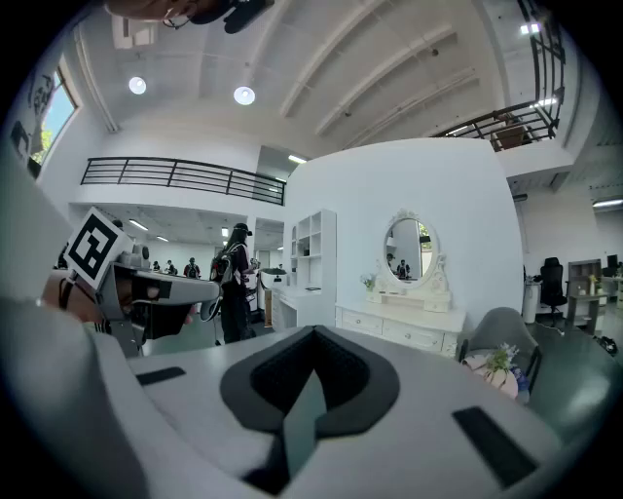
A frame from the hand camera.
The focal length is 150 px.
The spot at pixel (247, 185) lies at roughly 3.6 m from the camera.
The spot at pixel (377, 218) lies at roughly 1.5 m from the camera.
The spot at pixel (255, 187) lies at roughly 3.7 m from the camera.
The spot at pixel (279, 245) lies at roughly 5.1 m from the camera.
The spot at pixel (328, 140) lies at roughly 5.3 m from the camera.
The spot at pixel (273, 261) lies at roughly 5.2 m from the camera.
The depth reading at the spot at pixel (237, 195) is 3.5 m.
